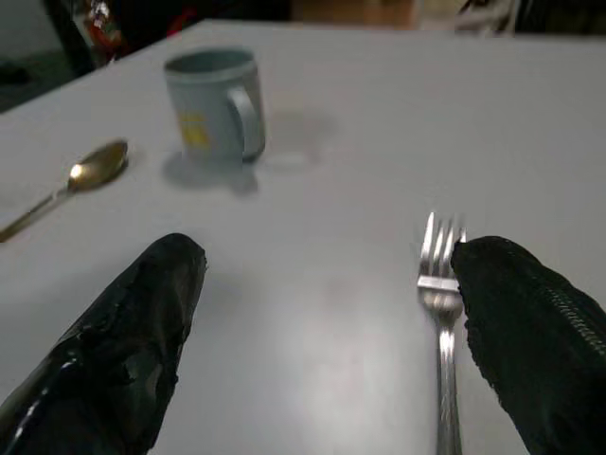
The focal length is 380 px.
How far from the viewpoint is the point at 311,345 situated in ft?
0.645

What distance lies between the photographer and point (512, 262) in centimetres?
7.9

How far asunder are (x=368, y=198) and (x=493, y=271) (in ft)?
0.673

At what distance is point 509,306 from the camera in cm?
7.5

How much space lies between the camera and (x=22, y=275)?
24.7 centimetres

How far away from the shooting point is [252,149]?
0.306 m

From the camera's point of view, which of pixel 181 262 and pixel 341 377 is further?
pixel 341 377

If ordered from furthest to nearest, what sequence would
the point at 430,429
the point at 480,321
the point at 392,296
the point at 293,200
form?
1. the point at 293,200
2. the point at 392,296
3. the point at 430,429
4. the point at 480,321

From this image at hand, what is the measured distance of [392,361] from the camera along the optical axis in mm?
187

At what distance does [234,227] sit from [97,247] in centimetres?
9.4

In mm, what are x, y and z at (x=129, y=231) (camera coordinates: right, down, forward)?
(-124, 6, 273)

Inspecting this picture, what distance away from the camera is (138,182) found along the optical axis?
0.319m

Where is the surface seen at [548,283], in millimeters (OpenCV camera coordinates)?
(45, 11, 70)

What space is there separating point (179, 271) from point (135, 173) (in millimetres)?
275

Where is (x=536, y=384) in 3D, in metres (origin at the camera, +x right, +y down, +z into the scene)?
(0.041, 0.028, 0.067)

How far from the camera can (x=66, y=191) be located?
0.314m

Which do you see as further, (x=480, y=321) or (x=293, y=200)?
(x=293, y=200)

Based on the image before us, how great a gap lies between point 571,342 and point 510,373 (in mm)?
18

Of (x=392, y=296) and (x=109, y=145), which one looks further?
(x=109, y=145)

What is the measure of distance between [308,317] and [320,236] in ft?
0.211

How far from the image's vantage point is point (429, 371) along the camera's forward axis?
18.3 cm

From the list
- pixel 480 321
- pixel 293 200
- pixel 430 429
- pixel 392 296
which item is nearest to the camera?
pixel 480 321

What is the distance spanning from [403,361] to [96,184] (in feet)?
0.906
